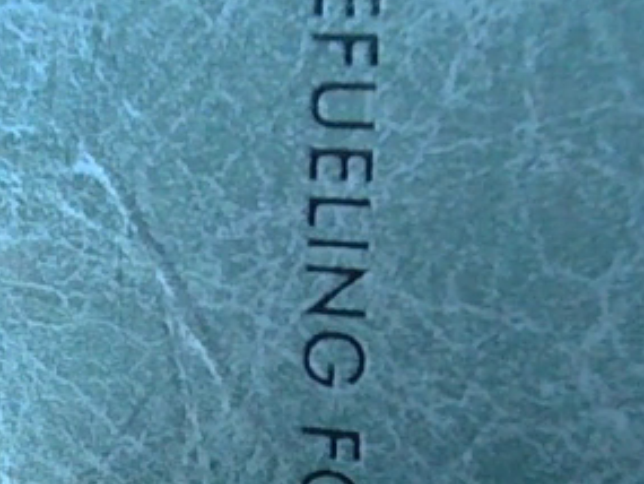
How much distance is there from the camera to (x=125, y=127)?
2.54 inches

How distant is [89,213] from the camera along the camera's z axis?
0.065 m

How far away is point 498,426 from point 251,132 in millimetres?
27

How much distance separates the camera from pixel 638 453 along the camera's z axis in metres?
0.060

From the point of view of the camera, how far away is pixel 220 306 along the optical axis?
0.064 meters

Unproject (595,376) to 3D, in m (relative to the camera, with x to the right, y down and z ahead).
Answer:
(0.019, 0.009, 0.060)

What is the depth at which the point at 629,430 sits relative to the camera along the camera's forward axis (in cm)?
6.0

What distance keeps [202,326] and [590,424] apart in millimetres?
28

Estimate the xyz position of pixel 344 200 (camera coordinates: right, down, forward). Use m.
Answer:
(0.002, -0.003, 0.062)

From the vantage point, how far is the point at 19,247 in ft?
0.218

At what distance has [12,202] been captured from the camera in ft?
0.218

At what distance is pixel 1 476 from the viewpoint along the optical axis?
67 millimetres

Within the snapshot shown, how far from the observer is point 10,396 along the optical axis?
6.7 cm

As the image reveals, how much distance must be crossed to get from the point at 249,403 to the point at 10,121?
0.090ft

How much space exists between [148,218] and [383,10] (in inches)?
0.85

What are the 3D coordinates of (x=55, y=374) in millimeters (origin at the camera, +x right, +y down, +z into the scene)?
(-20, 10, 66)
